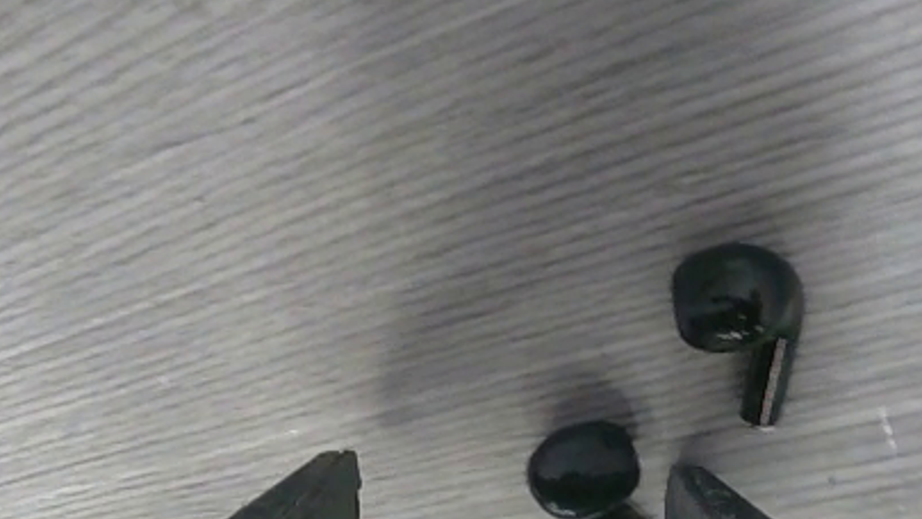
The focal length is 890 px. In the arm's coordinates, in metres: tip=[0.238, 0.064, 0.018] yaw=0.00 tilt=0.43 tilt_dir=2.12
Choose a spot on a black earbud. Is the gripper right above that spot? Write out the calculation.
Black earbud: pixel (583, 472)
Going straight down, the gripper lands at: (518, 462)
Offset right in the picture ~ 0.013 m
Offset up in the picture ~ 0.006 m
Picture right, in the arm's axes = (cos(yaw), sin(yaw)) = (cos(0.00), sin(0.00)) = (1.000, 0.000)
Picture up, in the arm's axes = (-sin(yaw), cos(yaw)) = (0.000, 1.000)
Move = offset right * picture right + offset up * picture up = 0.013 * (1.000, 0.000) + 0.006 * (0.000, 1.000) = (0.013, 0.006) m
Goal = tip + move = (0.238, 0.064) + (0.013, 0.006) = (0.251, 0.070) m
Distance to move = sqrt(0.013**2 + 0.006**2) = 0.014 m
Lined up (within 0.02 m)? 0.014 < 0.02, so yes
